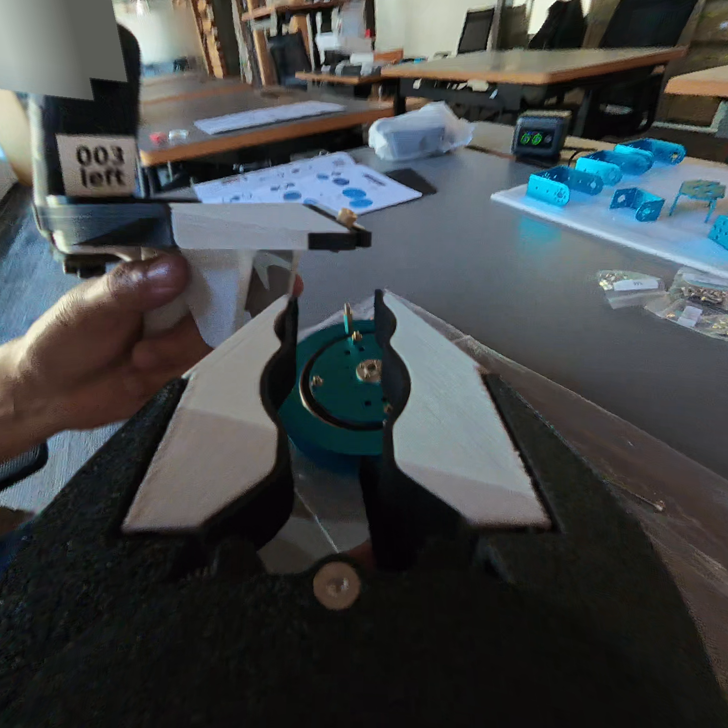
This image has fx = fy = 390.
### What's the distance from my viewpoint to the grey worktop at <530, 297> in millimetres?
351 mm

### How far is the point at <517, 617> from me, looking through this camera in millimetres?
52 mm

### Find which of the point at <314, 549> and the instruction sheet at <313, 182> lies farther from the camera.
The instruction sheet at <313, 182>

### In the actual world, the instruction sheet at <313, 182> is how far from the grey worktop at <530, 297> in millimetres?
434 mm

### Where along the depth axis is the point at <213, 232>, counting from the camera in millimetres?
131 mm

